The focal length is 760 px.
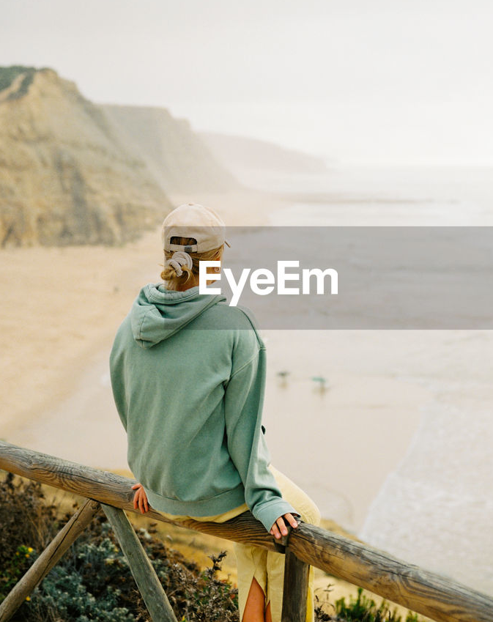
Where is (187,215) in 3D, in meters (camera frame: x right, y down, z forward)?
(-0.17, -0.27, 2.16)

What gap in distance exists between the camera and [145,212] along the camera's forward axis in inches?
1478

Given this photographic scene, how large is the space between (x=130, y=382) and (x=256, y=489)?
483mm

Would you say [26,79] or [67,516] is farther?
[26,79]

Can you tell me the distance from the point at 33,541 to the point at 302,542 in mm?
2919

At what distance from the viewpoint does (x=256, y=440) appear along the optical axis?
214cm

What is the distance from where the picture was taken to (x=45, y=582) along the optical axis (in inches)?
163

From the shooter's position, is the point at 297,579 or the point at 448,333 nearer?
the point at 297,579

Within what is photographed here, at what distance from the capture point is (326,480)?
9129mm

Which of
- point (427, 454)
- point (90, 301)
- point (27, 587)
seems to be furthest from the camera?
point (90, 301)

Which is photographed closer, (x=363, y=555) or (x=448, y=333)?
(x=363, y=555)

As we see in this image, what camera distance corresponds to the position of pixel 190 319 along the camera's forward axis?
2.10 meters

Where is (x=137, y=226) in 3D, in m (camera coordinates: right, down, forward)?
(-5.23, -4.09, 36.74)

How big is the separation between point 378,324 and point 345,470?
10373mm

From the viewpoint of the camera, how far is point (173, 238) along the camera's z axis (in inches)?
85.1

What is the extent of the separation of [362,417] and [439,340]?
279 inches

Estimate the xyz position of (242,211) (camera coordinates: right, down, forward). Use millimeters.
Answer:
(-316, -8830, 67365)

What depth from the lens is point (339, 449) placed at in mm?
9987

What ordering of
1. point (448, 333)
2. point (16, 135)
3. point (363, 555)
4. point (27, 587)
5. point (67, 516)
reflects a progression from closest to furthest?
point (363, 555), point (27, 587), point (67, 516), point (448, 333), point (16, 135)

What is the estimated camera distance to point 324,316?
2023 cm

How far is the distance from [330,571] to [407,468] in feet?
25.7

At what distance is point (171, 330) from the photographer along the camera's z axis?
2.08m

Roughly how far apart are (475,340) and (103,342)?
8.71 m
